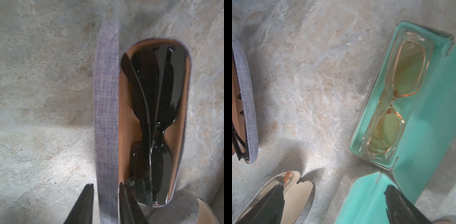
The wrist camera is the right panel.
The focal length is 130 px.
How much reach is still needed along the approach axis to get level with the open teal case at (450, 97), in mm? 44mm.
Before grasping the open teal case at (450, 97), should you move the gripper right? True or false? True.
